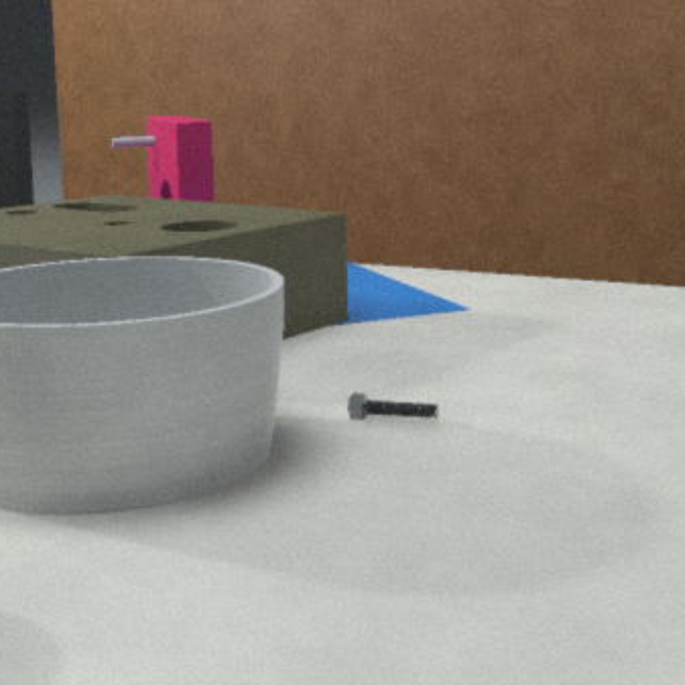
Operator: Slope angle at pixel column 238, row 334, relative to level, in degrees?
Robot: About 87°
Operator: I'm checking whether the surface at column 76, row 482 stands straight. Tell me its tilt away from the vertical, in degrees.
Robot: About 9°
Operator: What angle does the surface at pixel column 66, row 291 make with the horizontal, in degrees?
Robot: About 87°
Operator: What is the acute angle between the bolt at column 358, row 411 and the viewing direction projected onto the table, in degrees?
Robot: About 73°
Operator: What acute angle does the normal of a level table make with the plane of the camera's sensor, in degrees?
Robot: About 14°
